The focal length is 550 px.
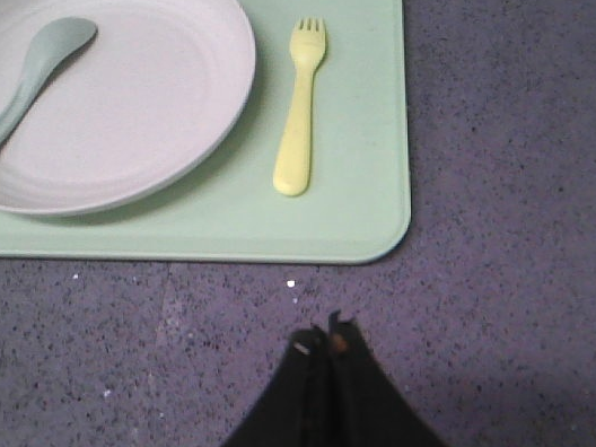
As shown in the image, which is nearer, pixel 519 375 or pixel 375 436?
pixel 375 436

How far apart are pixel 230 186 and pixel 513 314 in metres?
0.182

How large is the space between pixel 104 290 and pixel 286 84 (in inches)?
7.21

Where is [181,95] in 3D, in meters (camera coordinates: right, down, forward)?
(-0.081, -0.088, 0.387)

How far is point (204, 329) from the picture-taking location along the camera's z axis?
31.0 cm

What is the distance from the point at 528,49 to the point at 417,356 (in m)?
0.242

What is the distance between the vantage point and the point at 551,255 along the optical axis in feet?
1.039

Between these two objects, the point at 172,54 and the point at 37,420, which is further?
the point at 172,54

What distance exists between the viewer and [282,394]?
0.086 m

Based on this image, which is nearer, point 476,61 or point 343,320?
point 343,320

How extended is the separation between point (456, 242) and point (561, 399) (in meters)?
0.098

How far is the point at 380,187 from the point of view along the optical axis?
34.3 cm

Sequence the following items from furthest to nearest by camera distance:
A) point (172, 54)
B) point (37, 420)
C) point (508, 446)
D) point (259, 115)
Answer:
point (172, 54)
point (259, 115)
point (37, 420)
point (508, 446)

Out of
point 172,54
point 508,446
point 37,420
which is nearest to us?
point 508,446

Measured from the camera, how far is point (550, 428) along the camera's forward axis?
0.897ft

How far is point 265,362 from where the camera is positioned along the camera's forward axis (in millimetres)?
298

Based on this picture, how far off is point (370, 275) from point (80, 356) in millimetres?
165

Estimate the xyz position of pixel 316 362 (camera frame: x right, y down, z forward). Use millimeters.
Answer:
(3, 24, 96)

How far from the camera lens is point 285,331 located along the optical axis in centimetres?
30.6

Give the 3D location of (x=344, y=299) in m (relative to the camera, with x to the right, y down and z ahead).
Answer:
(0.026, 0.043, 0.312)

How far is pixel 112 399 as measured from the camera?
295mm

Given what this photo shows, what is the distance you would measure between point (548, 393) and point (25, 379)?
10.72 inches

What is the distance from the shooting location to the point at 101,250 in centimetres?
32.9
